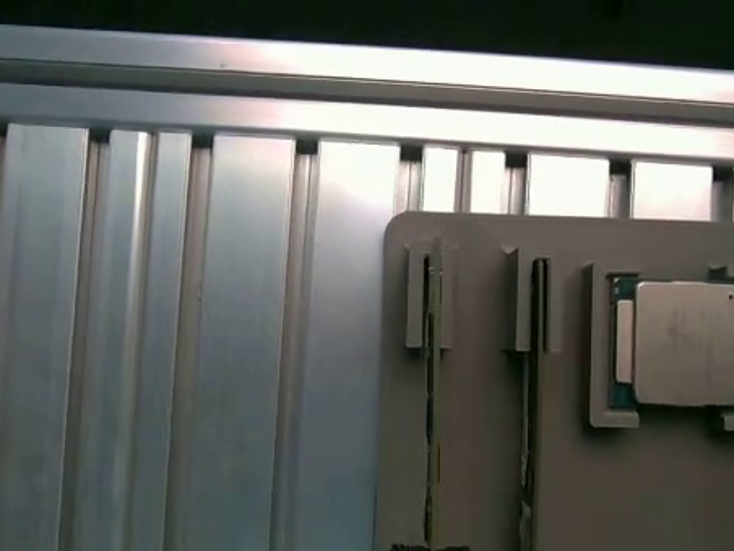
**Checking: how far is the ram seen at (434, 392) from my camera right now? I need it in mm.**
about 224 millimeters

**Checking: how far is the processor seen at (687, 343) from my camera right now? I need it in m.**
about 0.212 meters

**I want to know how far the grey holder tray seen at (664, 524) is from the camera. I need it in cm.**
about 21.8 centimeters

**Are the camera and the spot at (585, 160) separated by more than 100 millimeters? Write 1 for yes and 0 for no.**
1

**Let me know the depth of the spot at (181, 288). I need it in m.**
about 0.245 meters

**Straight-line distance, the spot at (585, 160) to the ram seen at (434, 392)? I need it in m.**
about 0.105 meters

